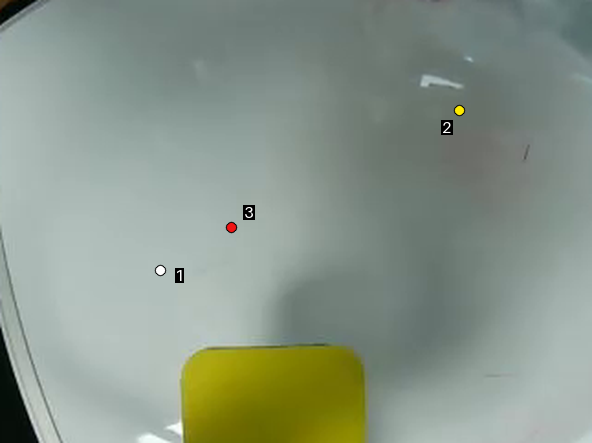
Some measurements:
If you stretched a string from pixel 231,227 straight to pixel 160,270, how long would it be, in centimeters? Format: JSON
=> {"answer_cm": 4.4}
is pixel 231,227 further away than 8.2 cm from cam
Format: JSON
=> {"answer": true}
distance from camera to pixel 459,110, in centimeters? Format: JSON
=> {"answer_cm": 22.1}
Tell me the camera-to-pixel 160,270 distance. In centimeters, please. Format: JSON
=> {"answer_cm": 19.3}
